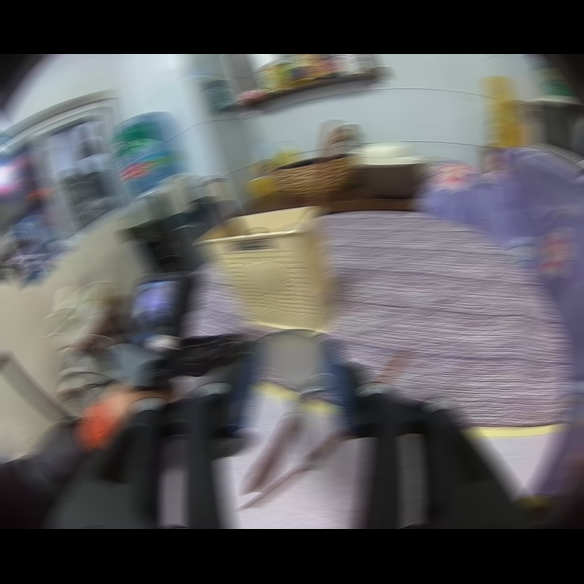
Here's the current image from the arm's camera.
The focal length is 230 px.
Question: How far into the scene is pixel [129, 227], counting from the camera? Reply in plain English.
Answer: Close to 898 mm.

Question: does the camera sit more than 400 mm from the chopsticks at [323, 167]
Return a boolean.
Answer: False

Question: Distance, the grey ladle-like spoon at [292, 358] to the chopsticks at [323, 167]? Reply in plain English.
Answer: My estimate is 203 mm.

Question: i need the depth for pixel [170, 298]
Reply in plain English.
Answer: I'd say 188 mm.

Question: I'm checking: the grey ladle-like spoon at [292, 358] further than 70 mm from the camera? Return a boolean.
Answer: True

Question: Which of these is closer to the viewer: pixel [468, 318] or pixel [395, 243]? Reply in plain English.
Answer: Pretty sure it's pixel [468, 318].

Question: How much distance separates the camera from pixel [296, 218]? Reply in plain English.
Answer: The camera is 271 mm from pixel [296, 218].

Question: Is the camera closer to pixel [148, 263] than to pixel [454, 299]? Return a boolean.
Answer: False

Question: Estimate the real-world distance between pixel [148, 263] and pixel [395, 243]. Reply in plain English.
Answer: Best guess: 1176 mm.

